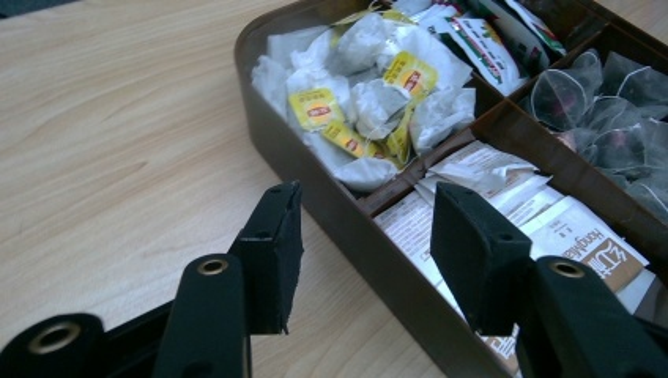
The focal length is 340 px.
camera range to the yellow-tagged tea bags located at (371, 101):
18.6 centimetres
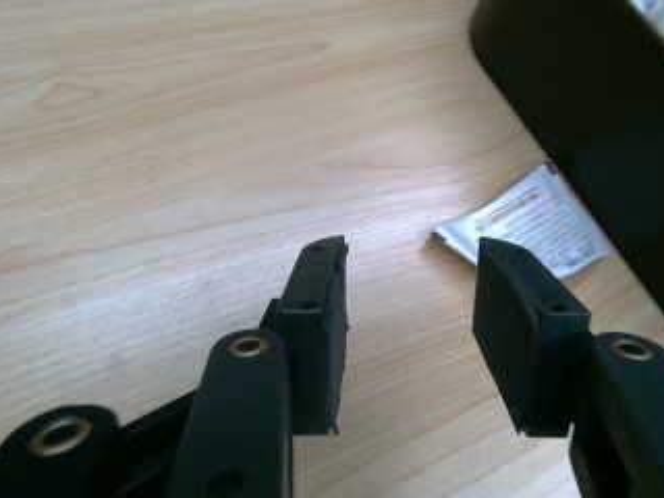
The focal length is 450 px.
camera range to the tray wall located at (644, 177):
14.9 centimetres
